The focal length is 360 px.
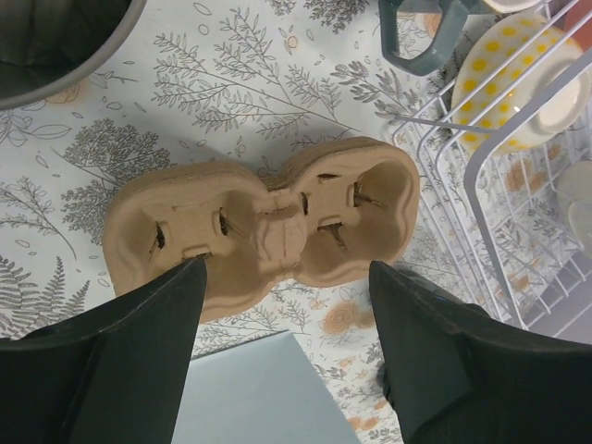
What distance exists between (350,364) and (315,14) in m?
0.384

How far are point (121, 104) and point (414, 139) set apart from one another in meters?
0.248

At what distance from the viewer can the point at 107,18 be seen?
0.206 meters

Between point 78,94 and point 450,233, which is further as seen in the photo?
point 450,233

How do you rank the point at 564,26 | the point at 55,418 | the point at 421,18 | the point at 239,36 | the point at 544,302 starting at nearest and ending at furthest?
the point at 55,418
the point at 239,36
the point at 421,18
the point at 564,26
the point at 544,302

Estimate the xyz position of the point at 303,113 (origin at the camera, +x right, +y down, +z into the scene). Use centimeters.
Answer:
(1.2, -8.7, 28.1)

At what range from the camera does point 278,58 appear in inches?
10.06

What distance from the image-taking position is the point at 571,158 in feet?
1.457

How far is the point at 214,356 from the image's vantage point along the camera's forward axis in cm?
35.2

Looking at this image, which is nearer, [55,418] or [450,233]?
[55,418]

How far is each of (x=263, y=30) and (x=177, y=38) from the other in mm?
57

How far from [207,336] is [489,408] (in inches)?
12.15

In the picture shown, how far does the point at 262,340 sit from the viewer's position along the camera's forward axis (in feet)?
1.214

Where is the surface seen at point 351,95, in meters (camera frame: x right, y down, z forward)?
(0.051, -0.104, 0.291)

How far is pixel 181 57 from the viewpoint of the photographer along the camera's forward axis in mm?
231

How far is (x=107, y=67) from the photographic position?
218 mm

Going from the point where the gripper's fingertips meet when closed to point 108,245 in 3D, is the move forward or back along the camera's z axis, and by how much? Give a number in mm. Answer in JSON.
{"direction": "forward", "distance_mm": 51}

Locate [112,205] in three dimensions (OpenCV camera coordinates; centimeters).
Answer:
(-9.7, -1.1, 19.9)

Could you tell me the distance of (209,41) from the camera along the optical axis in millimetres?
233

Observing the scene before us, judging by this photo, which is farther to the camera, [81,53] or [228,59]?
[228,59]

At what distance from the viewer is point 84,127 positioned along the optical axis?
0.742 ft

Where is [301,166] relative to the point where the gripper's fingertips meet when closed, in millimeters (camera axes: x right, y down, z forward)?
(9, -56, 82)

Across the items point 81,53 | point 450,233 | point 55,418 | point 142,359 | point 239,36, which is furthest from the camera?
point 450,233

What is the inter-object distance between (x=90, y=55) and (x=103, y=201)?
0.305 ft

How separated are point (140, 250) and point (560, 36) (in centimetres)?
34.4

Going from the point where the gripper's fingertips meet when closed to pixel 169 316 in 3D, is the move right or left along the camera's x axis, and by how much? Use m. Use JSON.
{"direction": "left", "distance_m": 0.034}

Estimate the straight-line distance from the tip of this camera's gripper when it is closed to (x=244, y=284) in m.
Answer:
0.117
